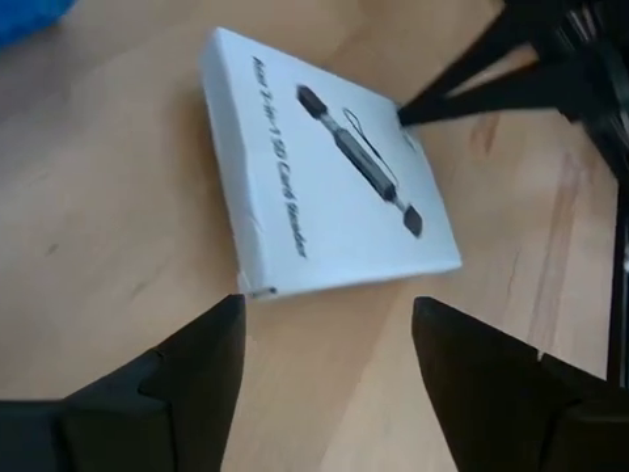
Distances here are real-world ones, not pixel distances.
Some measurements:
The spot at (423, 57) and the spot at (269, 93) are 0.161 m apart.
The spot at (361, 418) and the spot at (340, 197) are 0.082 m apart.
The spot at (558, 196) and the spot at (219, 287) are 0.305 m apart.
